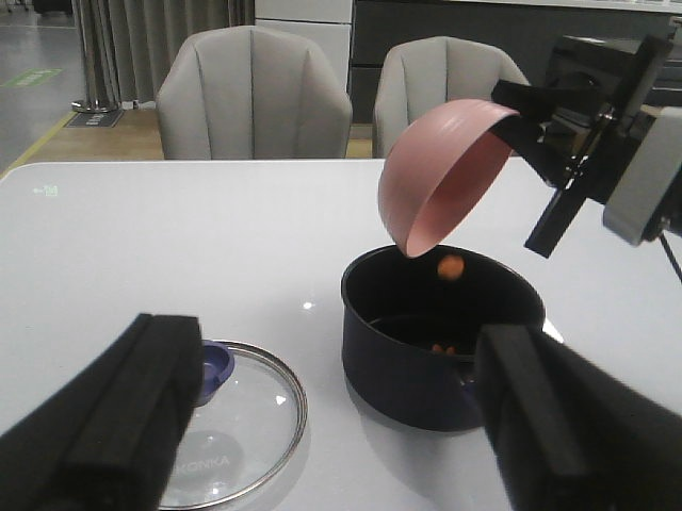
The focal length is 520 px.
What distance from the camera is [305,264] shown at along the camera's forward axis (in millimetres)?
639

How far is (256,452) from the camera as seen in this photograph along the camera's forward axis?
0.395 meters

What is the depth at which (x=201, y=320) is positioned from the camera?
532mm

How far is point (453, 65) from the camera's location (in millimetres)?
1438

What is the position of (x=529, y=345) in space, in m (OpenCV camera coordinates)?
(0.036, 0.022, 0.100)

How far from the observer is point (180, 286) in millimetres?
583

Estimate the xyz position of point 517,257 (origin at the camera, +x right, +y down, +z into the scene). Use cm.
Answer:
(23.0, 3.3, 68.9)

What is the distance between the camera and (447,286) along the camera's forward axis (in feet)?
1.709

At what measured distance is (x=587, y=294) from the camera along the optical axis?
617 mm

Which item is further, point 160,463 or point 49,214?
point 49,214

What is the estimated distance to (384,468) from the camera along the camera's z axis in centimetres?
38.8

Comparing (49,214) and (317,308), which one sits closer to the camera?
(317,308)

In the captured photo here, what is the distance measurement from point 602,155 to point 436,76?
1.158 meters

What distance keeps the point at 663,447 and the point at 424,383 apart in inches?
13.18

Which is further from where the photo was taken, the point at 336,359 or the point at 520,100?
the point at 336,359

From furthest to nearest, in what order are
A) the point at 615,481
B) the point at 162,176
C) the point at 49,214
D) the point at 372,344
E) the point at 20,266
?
1. the point at 162,176
2. the point at 49,214
3. the point at 20,266
4. the point at 372,344
5. the point at 615,481

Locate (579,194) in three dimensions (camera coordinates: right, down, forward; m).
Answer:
(0.157, -0.025, 0.348)

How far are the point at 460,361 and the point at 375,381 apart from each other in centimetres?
7.8

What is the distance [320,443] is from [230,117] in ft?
3.596

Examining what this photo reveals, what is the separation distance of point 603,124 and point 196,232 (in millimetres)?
515

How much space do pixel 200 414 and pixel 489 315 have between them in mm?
273

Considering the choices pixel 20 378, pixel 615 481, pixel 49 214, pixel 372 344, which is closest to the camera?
pixel 615 481

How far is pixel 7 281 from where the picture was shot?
1.882 feet
